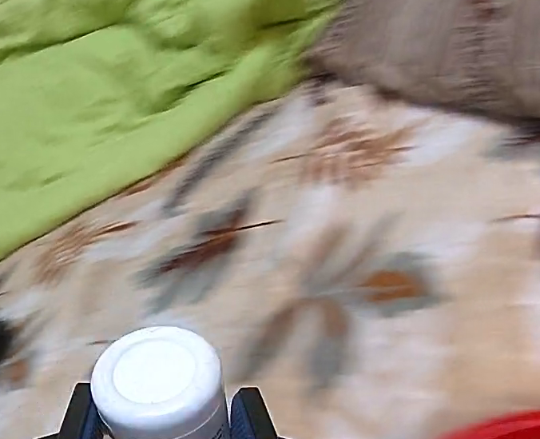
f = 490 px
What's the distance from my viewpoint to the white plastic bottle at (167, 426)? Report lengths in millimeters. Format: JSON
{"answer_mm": 103}
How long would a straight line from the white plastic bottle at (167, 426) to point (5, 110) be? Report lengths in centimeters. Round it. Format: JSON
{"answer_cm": 80}
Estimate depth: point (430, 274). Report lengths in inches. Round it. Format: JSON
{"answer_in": 13}
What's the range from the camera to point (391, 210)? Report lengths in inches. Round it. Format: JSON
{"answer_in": 16}
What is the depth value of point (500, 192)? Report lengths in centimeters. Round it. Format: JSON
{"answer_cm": 36}
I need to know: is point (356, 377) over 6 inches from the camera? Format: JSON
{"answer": true}
